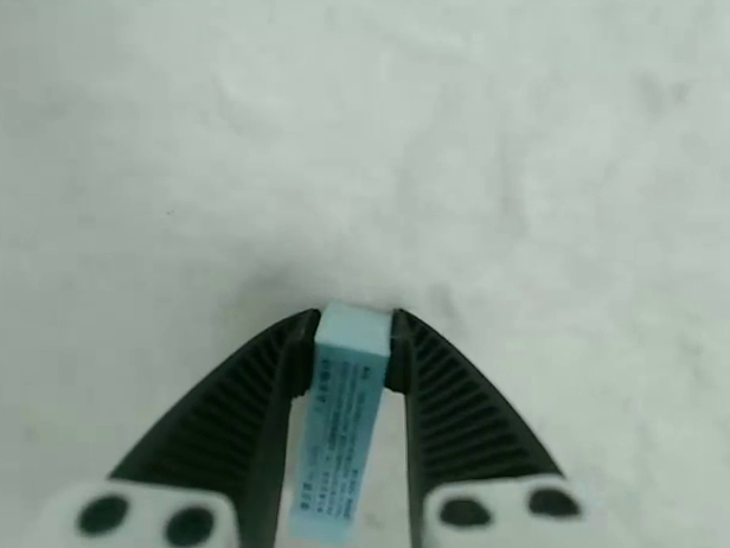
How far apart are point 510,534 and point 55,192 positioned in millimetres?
127

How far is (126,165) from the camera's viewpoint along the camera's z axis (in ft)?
0.42

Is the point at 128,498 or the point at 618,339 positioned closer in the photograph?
the point at 128,498

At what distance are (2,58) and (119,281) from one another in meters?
0.06

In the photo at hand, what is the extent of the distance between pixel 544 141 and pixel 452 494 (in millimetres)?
76

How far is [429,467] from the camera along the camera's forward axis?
0.09 m

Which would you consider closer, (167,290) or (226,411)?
(226,411)

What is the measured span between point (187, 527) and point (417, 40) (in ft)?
0.32

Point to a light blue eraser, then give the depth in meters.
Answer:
(337,426), 0.127 meters

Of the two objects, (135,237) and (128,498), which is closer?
(128,498)

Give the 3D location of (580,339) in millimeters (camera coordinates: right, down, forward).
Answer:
(53, 16, 130)

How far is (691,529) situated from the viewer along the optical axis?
14.5cm

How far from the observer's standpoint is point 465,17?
0.357ft

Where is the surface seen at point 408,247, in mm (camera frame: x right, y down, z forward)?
(10, -6, 128)

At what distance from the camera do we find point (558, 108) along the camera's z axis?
113 millimetres

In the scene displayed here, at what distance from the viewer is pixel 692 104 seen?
10.9 centimetres

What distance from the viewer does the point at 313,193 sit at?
4.95 inches

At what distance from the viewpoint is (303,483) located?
0.14 m
